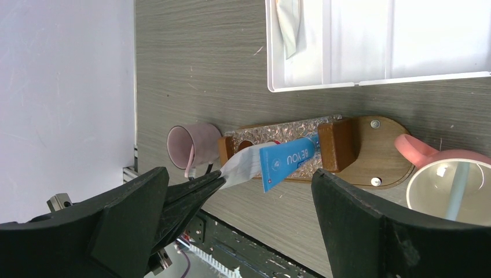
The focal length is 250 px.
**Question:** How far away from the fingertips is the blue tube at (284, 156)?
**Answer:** approximately 13.2 centimeters

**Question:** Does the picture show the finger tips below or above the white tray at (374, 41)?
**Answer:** below

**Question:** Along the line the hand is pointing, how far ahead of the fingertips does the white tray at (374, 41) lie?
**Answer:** approximately 23.6 centimeters

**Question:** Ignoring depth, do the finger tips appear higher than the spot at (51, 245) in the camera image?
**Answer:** yes

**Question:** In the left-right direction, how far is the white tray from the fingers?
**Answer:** right by 18.2 centimeters

